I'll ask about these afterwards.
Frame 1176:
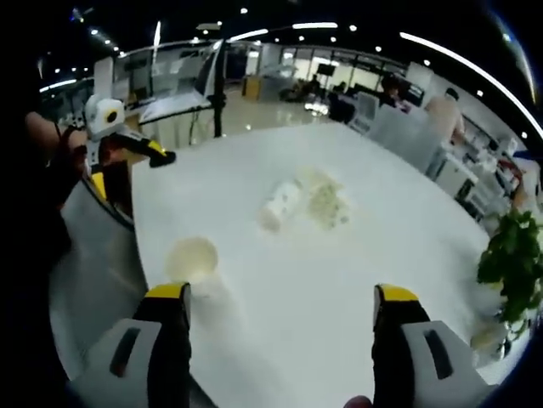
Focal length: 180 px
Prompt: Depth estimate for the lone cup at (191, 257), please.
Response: 19.2 cm.

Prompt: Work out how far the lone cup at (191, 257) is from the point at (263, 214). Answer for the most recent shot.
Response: 18.4 cm.

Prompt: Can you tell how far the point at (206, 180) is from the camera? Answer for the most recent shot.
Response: 46.3 cm.

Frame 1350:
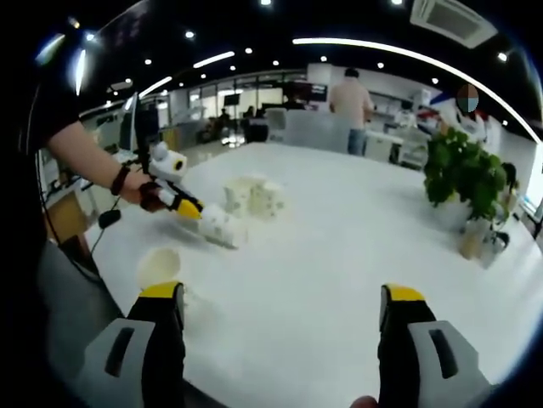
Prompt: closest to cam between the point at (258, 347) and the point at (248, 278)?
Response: The point at (258, 347).

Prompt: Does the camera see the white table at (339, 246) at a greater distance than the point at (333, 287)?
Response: Yep.

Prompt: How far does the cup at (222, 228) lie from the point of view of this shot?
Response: 32.8 cm.

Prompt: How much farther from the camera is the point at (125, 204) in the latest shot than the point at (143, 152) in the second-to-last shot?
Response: 24.0 cm.

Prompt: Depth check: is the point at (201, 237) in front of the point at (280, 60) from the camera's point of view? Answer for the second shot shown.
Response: Yep.

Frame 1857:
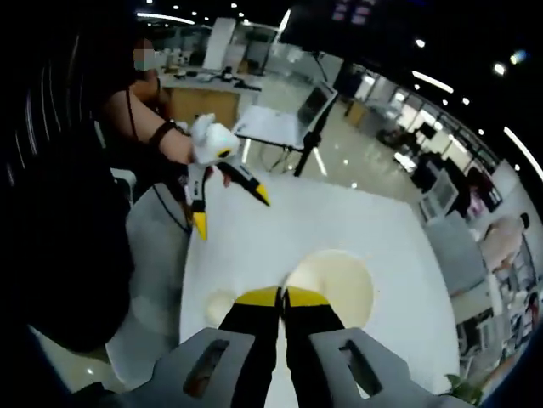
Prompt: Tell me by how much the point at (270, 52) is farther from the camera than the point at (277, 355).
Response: 379.8 cm.

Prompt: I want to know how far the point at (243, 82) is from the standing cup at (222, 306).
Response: 224.0 cm.

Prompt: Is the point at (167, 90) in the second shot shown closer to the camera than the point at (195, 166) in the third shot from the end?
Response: Nope.

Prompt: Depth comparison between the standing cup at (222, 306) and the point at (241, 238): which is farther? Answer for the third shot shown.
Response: The point at (241, 238).

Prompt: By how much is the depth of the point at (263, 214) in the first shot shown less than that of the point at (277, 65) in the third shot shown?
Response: 406.8 cm.

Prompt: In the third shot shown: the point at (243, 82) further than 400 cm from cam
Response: Nope.

